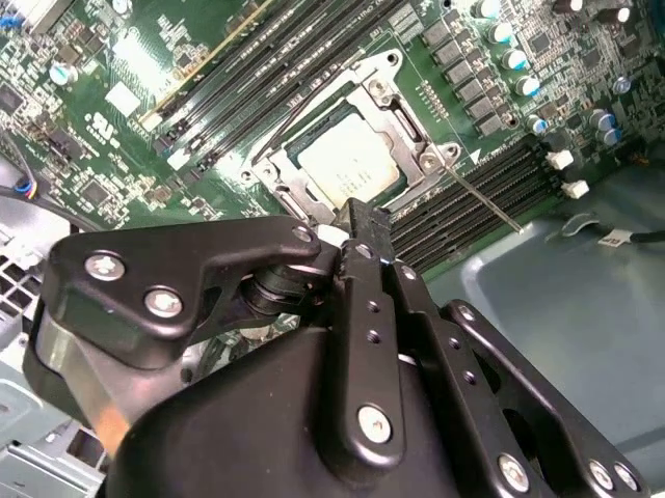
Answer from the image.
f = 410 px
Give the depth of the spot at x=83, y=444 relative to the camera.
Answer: 232 mm
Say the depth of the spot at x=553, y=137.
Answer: 193 mm
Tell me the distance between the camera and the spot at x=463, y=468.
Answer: 69 mm
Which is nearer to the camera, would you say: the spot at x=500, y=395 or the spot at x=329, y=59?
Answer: The spot at x=500, y=395
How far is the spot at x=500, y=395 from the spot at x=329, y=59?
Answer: 159 mm
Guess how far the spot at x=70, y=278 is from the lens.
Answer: 64 mm
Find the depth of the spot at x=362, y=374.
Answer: 72 mm
